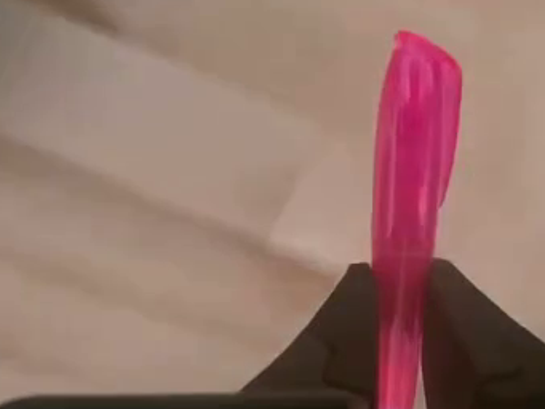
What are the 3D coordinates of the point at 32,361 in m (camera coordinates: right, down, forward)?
(-0.091, 0.061, 0.213)

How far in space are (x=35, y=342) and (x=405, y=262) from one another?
16.3cm

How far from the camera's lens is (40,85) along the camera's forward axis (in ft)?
0.527

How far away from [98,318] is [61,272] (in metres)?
0.022

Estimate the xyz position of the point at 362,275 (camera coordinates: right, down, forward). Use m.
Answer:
(0.017, 0.014, 0.097)

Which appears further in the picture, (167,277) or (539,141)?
(167,277)

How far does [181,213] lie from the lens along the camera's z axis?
177 mm

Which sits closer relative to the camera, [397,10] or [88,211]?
[397,10]

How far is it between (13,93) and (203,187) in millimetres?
61

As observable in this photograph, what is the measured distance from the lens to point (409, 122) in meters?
0.092

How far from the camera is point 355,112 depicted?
155mm

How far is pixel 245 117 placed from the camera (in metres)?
0.159

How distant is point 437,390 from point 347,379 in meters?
0.025

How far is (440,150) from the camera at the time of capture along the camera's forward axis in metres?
0.093

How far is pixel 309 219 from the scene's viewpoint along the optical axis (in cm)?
17.4

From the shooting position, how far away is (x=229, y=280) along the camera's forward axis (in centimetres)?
18.8

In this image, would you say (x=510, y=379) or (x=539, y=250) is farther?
(x=539, y=250)

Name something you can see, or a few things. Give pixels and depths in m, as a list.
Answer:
- pink marker [411, 218]: 0.097 m
